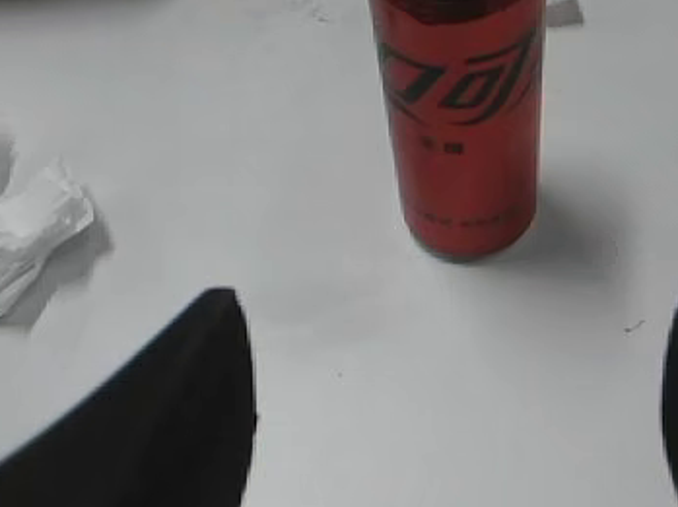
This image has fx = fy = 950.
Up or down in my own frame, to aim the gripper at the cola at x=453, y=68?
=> Down
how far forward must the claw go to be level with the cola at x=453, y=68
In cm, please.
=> Around 17.6 centimetres
